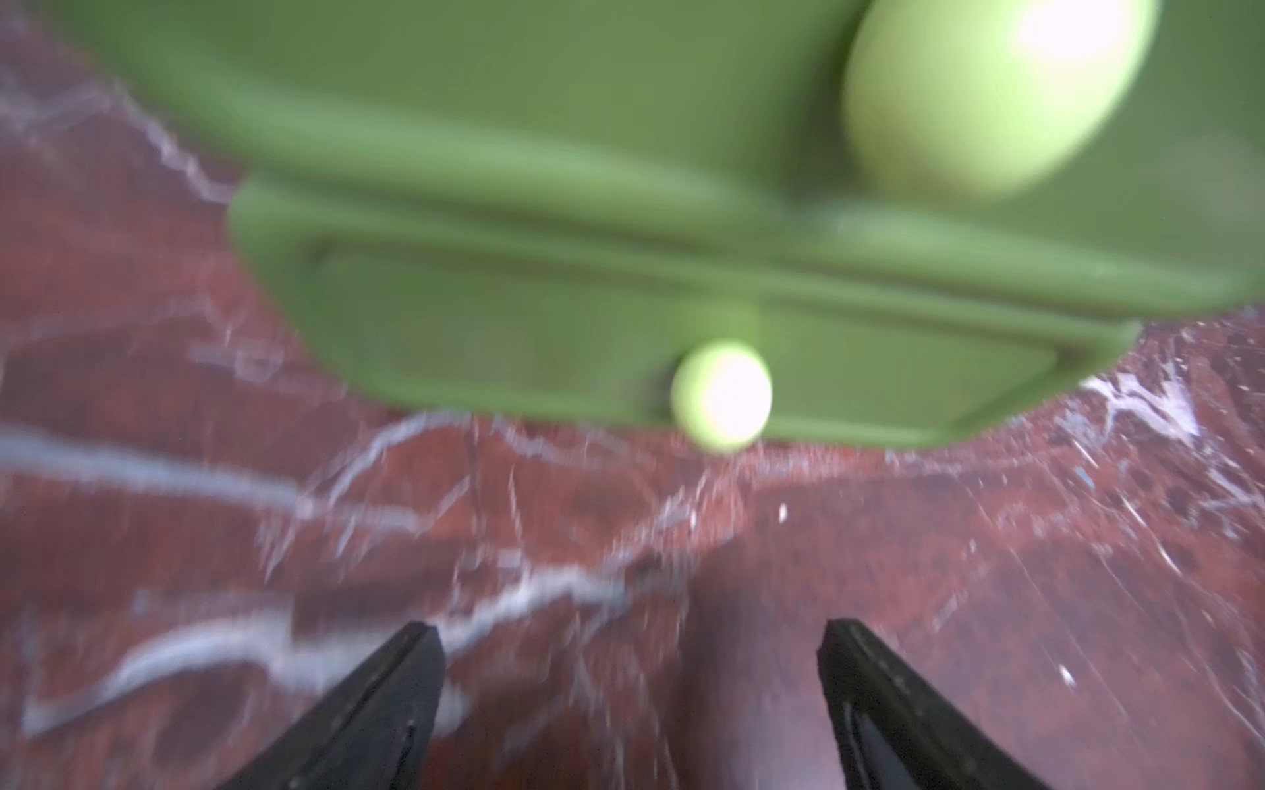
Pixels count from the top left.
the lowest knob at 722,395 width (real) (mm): 23
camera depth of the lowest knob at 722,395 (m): 0.093
